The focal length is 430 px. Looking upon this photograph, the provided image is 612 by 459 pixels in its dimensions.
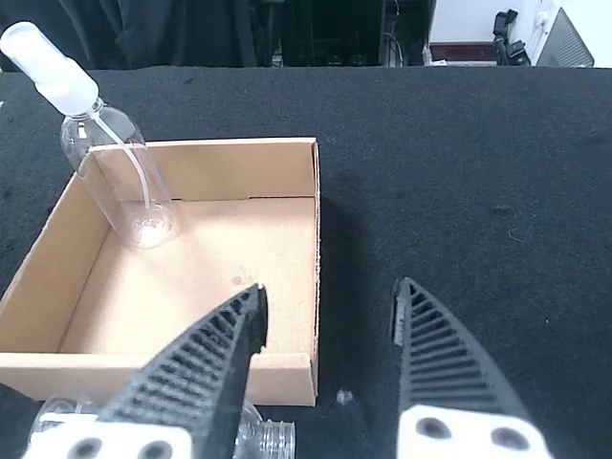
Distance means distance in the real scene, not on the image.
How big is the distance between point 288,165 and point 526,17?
1.013 meters

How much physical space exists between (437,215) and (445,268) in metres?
0.039

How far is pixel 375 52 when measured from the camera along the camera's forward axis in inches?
50.54

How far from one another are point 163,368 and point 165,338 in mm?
154

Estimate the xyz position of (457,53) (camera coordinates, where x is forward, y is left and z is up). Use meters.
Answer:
(1.274, -0.458, 0.502)

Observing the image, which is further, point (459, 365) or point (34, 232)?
point (34, 232)

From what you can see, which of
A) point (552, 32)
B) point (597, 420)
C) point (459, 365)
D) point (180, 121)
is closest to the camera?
point (459, 365)

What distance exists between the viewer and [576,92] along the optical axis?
338 mm

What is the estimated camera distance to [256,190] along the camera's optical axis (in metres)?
0.287

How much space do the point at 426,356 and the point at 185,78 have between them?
1.182 feet

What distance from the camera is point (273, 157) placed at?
0.861 feet

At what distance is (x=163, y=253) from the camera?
27.2cm

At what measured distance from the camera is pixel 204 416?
0.267ft

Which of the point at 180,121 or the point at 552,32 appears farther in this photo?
the point at 552,32

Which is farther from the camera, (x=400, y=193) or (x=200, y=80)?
(x=200, y=80)

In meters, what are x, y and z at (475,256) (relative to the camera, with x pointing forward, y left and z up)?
(0.255, -0.102, -0.019)

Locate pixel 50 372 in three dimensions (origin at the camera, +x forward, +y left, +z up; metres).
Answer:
(0.187, 0.108, -0.063)

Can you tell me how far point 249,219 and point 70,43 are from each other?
1.776 feet

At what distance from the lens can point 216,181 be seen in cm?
28.1

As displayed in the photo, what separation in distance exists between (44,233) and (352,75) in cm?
26.9

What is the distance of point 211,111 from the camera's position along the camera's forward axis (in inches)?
14.22

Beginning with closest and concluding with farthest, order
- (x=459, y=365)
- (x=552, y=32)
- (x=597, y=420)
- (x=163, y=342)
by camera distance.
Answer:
(x=459, y=365) → (x=597, y=420) → (x=163, y=342) → (x=552, y=32)

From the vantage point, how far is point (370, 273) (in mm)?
254
